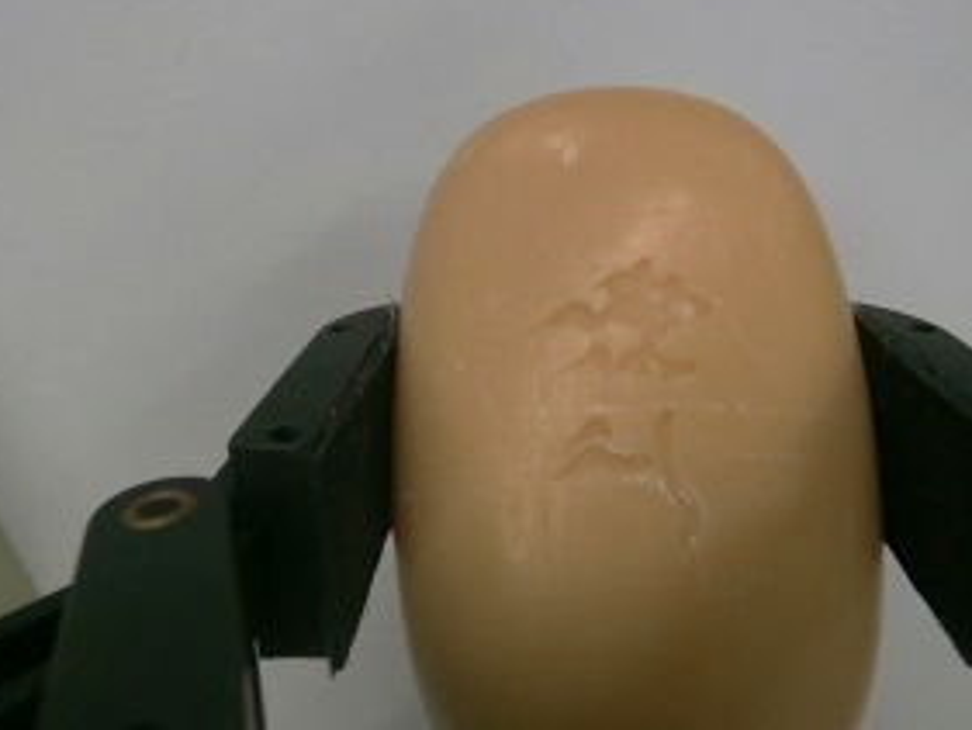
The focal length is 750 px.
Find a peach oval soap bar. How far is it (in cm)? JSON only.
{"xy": [638, 499], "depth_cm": 7.3}
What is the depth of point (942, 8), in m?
0.197
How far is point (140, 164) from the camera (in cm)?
18.3
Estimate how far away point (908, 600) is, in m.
0.143
